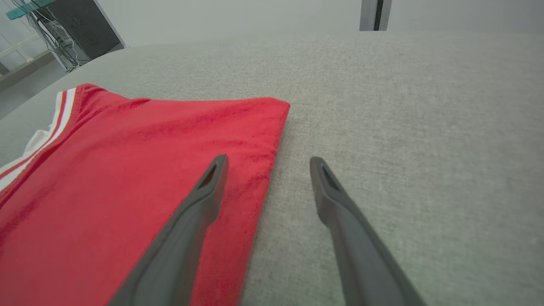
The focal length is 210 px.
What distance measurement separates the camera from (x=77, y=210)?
0.118 m

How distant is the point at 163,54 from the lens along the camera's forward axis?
14.18 inches

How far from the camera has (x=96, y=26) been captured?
5.266 ft

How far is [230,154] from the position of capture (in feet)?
0.409

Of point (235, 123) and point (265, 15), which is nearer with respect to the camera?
point (235, 123)

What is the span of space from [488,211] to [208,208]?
0.128 meters

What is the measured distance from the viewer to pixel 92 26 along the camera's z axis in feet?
5.187

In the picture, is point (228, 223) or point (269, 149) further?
point (269, 149)

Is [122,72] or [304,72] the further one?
[122,72]

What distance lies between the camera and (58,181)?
0.133 meters

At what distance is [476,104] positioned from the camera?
138mm

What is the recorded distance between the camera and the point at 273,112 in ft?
0.466

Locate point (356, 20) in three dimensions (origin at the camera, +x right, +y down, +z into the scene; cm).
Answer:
(20.9, -32.0, 50.2)

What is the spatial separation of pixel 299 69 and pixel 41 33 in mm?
2344

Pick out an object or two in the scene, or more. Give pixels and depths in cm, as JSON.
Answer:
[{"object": "red cloth", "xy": [127, 170], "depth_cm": 12.9}]

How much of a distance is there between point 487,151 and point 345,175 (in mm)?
82

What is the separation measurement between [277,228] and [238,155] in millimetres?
47

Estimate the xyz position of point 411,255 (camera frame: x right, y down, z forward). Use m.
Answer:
(0.062, 0.046, 0.089)
